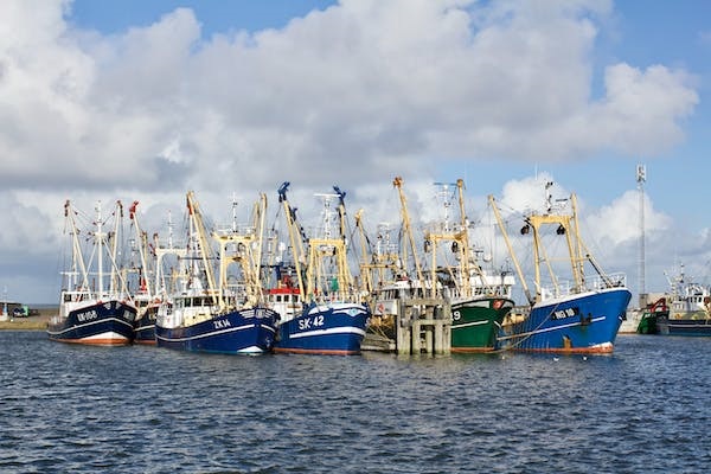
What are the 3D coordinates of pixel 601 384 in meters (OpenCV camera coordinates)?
(16.65, 9.99, 62.22)

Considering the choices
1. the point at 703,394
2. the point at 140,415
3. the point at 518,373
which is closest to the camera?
the point at 140,415

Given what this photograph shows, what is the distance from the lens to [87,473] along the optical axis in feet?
108

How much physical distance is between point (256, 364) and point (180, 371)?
7146 mm

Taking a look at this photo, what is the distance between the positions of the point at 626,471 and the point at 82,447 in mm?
21637

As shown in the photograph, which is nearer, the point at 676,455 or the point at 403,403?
the point at 676,455

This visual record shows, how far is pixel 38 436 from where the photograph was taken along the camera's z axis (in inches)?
1601

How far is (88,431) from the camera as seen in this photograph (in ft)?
137

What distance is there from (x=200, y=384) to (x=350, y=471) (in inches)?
1161

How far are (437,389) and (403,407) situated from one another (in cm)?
863

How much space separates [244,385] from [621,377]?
28.1 metres

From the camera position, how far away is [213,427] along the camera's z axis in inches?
1697

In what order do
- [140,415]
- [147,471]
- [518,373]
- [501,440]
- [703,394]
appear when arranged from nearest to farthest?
[147,471]
[501,440]
[140,415]
[703,394]
[518,373]

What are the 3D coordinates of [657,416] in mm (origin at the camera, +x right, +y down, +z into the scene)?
(15588, 9280, 47500)

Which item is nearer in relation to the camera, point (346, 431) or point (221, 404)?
point (346, 431)

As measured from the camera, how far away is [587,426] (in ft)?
143

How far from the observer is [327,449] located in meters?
37.4

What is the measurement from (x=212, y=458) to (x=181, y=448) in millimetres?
2437

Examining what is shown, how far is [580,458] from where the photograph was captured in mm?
35906

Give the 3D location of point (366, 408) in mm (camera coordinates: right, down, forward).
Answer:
(602, 9154, 49125)

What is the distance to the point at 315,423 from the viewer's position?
144 ft

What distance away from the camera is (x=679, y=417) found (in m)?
47.3

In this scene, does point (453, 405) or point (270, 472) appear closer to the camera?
point (270, 472)
